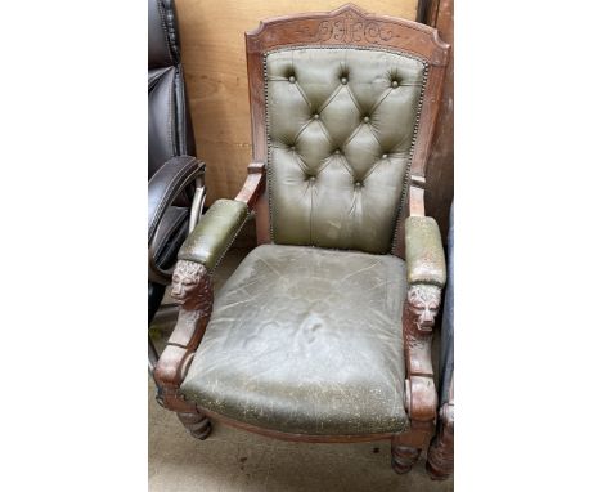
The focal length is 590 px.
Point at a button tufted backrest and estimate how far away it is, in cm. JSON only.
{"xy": [340, 144], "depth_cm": 160.6}
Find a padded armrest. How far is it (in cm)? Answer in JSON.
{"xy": [169, 187], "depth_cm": 151.9}
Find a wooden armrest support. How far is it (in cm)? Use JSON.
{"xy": [184, 330], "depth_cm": 139.0}
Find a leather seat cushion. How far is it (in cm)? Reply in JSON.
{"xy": [305, 343], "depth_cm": 136.3}
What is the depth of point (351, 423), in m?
1.263
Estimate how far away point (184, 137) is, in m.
1.736
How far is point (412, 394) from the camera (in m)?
1.277
